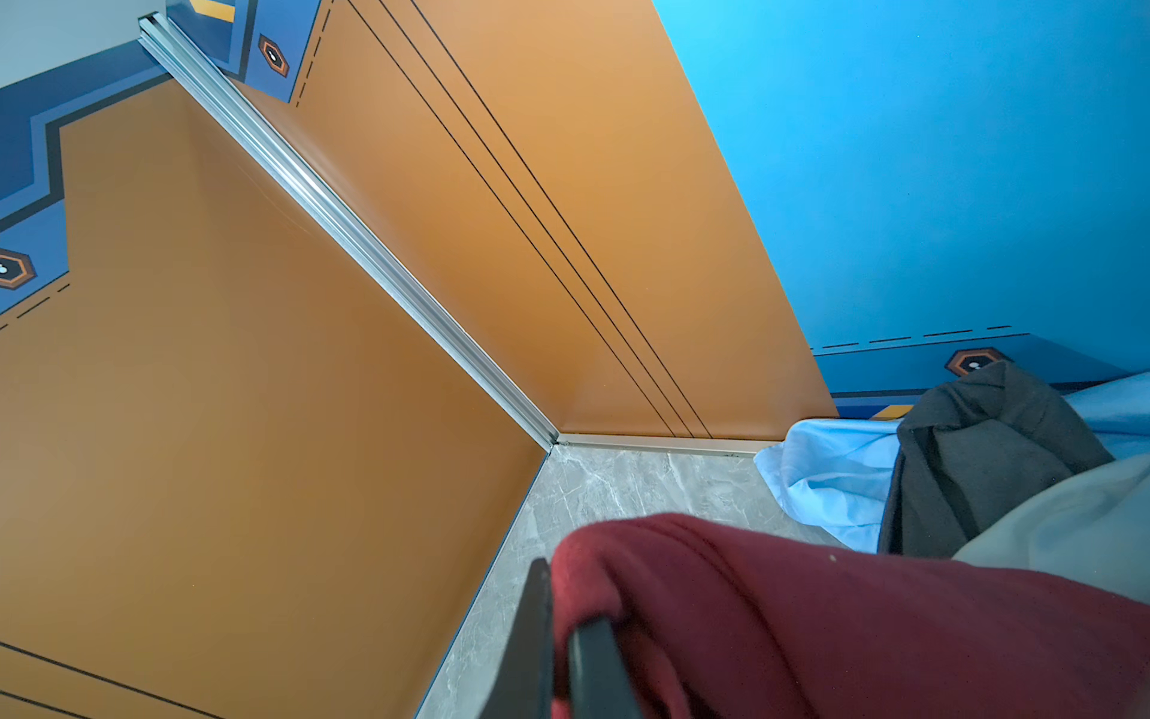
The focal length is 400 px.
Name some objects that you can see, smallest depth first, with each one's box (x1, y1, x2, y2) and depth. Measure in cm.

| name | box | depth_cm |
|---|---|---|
| dark gray cloth | [878, 361, 1113, 558] | 31.6 |
| light blue cloth | [755, 373, 1150, 553] | 47.3 |

